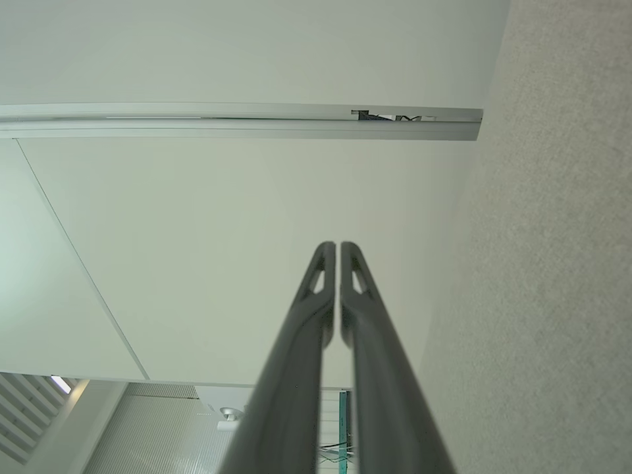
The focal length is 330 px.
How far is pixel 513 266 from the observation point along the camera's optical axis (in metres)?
0.251

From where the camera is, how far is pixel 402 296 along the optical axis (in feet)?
2.940

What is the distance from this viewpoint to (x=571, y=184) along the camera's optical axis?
0.606ft

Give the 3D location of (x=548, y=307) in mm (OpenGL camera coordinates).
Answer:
(157, -48, -205)

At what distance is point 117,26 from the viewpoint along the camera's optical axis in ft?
1.893

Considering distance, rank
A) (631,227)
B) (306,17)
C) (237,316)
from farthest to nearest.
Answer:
(237,316) → (306,17) → (631,227)

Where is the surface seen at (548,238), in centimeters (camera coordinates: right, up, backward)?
(15.8, -0.1, -20.5)

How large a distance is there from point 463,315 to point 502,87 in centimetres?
24.4

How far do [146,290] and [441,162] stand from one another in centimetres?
89.3

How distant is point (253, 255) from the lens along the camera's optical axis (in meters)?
0.867

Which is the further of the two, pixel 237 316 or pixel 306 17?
pixel 237 316

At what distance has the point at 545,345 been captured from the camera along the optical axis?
208 mm

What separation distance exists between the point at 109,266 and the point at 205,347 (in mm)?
405

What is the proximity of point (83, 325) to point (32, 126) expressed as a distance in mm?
694

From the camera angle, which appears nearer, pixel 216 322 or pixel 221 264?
pixel 221 264

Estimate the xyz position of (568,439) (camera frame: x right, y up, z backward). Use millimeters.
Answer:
(157, -127, -184)

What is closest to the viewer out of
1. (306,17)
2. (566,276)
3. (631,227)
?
(631,227)

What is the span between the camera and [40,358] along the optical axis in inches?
50.01

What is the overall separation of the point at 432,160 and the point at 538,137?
460 mm

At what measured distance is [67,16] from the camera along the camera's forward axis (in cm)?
57.5

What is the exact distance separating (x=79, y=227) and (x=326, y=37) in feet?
2.558

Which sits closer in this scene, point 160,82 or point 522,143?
point 522,143

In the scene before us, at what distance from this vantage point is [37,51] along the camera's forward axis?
617 millimetres
